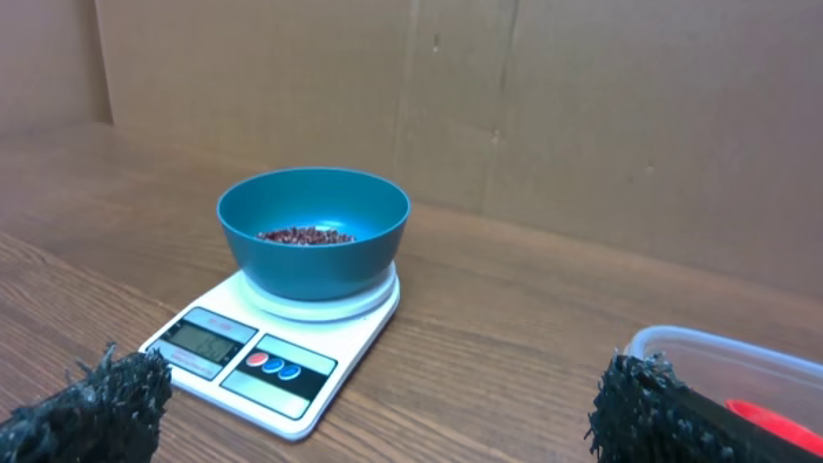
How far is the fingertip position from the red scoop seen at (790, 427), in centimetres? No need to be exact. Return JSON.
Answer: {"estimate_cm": 33}
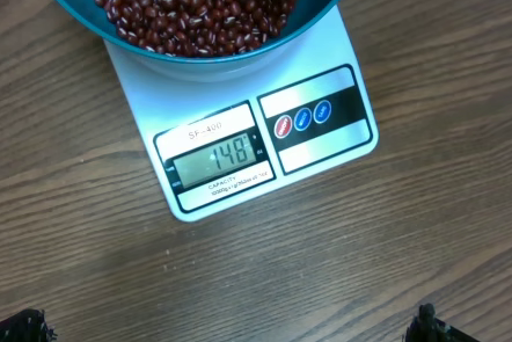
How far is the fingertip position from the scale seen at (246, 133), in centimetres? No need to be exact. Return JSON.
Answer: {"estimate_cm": 17}
